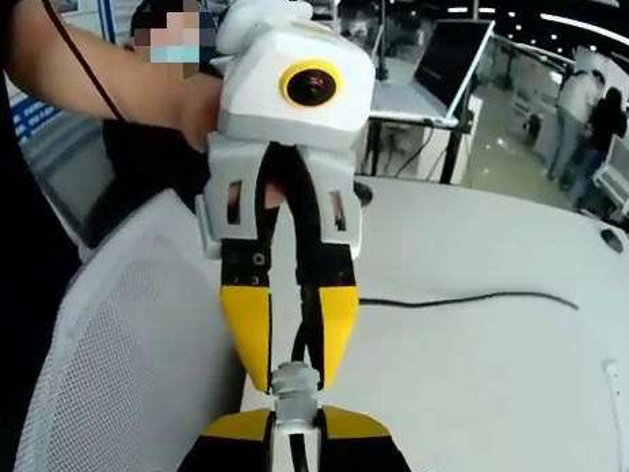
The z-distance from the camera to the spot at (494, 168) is 2490 mm.
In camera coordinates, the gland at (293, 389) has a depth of 107 mm.
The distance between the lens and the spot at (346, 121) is 141 mm.
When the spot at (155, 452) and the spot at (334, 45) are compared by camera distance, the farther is the spot at (155, 452).
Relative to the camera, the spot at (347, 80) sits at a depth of 120 mm.
